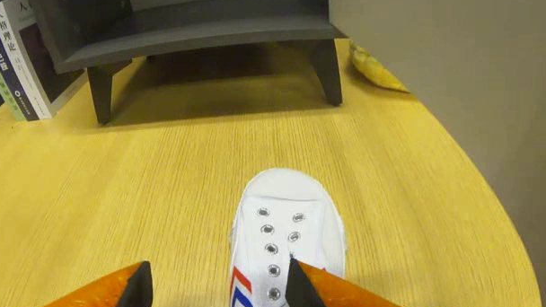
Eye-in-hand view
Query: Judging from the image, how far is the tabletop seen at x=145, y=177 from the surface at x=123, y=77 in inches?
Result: 11.5
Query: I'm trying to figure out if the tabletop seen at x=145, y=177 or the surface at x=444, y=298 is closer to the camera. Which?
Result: surface at x=444, y=298
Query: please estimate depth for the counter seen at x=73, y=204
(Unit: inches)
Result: 10.3
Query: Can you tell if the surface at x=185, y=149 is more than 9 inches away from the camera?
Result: yes
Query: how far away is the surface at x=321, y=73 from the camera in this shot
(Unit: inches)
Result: 13.6
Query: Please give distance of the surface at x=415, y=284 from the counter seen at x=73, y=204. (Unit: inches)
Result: 13.4
